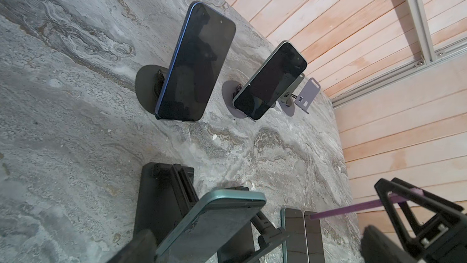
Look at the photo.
Question: Could you check if the black folding stand at (237, 254) is to the left or right of the round-based stand at (152, 74) in this image?
Answer: Right

Question: If the gripper were moved 0.4m forward, would its fingertips pass beyond the round-based stand at (152, 74)?
Answer: Yes

Question: To bring the blue phone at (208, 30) into line with the stationary gripper, toward which side of the picture should it be moved?
Answer: Right

